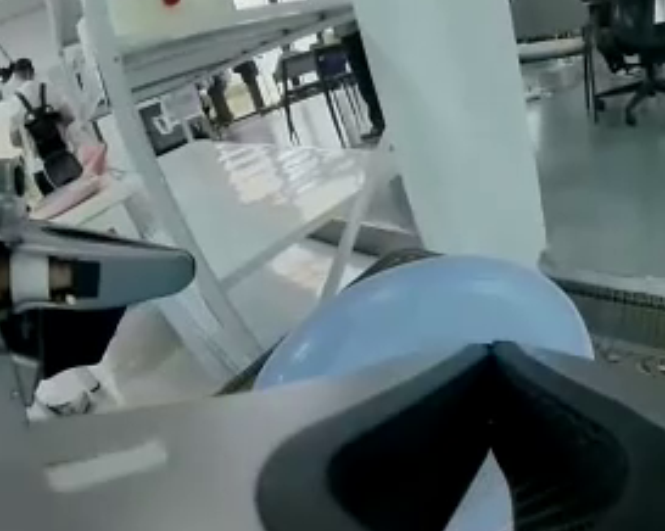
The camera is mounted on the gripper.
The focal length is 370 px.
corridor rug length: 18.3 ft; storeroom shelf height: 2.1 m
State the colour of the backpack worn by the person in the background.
The backpack is black.

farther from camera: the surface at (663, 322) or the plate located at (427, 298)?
My answer is the plate located at (427, 298).

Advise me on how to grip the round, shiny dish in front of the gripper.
Pinch it gently by the rim.

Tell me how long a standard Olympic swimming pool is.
A standard Olympic swimming pool is 50 metres long.

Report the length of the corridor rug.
The corridor rug is 18.3 ft long.

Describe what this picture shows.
A close-up view from a gripper shows its dark fingers near a smooth, round blue object, with white tables, an office chair and people in a bright room behind.

